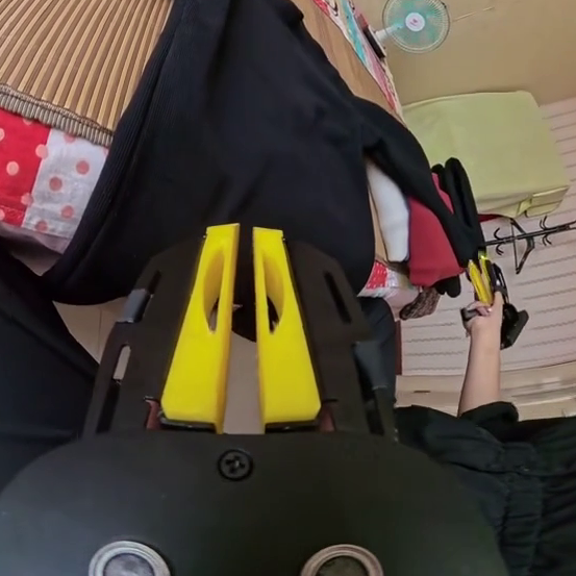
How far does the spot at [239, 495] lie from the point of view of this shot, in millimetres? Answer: Depth: 49 millimetres.
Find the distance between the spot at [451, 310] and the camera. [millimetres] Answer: I'd estimate 2553 millimetres.
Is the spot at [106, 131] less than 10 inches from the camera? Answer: yes
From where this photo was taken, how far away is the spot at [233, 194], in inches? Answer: The spot at [233, 194] sits about 10.7 inches away.
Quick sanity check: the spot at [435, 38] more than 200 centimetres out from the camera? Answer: no
